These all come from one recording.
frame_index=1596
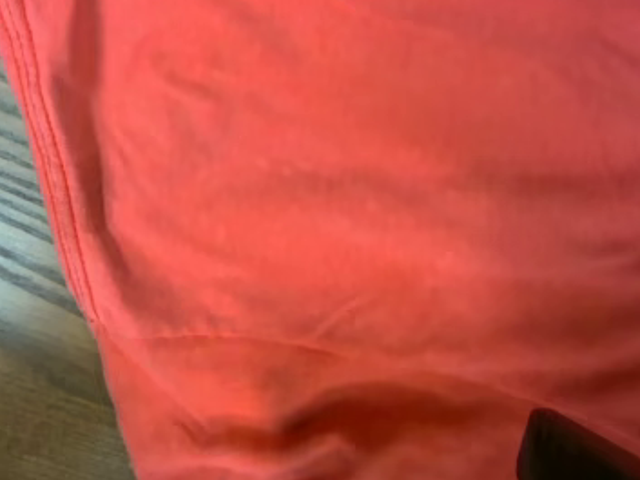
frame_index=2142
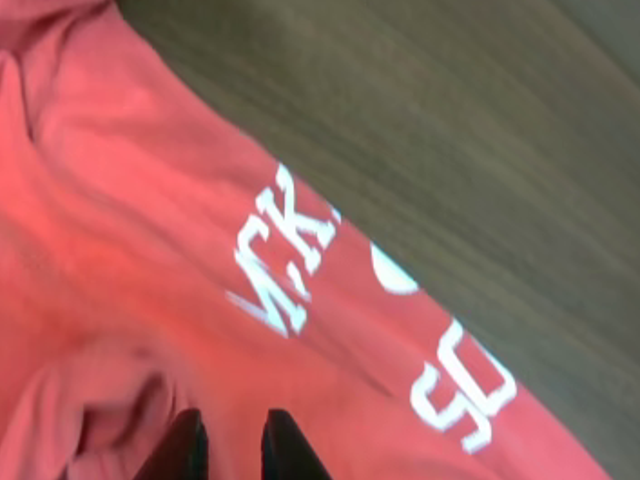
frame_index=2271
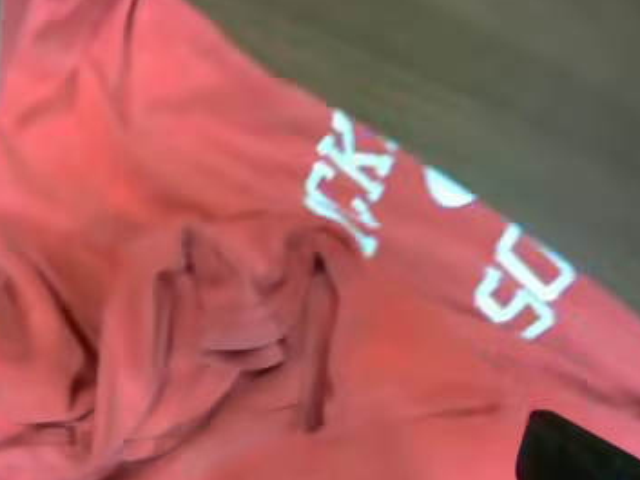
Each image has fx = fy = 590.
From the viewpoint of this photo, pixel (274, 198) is 27.1 cm away.
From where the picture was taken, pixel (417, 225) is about 31.0 cm away.
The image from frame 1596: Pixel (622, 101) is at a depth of 19.2 cm.
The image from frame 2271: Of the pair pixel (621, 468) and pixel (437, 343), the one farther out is pixel (437, 343).
